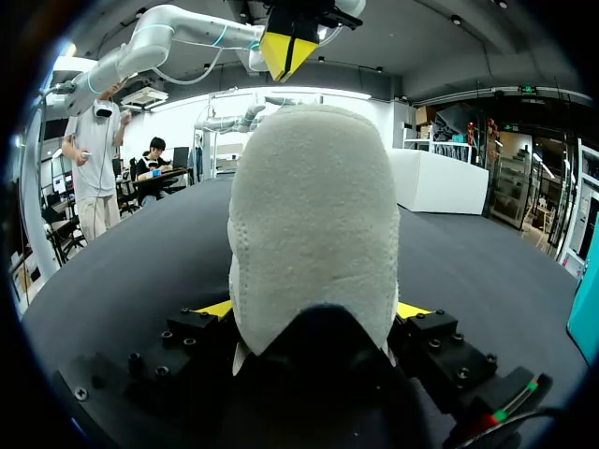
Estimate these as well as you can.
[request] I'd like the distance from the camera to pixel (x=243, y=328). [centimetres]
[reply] The depth is 6.9cm.
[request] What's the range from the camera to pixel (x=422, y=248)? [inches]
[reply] That's 9.5in.
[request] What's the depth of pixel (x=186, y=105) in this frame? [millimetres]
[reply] The camera is 3448mm from pixel (x=186, y=105).
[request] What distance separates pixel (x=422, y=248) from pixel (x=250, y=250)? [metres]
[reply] Roughly 0.246m in a straight line.
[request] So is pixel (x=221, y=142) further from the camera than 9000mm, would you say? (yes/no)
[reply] No.
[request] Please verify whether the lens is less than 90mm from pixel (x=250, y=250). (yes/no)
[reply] Yes.
